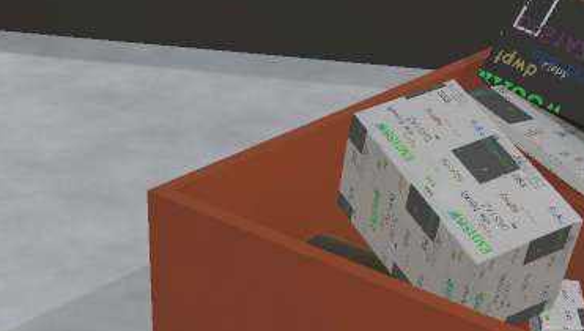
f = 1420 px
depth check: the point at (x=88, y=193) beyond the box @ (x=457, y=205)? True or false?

true

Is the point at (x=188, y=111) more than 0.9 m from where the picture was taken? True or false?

true

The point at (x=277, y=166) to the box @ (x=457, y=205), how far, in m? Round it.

0.17

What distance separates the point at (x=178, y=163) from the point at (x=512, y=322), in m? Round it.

0.44

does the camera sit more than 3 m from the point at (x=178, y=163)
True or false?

false

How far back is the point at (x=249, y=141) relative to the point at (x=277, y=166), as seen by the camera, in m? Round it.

0.32

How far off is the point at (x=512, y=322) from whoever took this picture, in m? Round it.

0.80

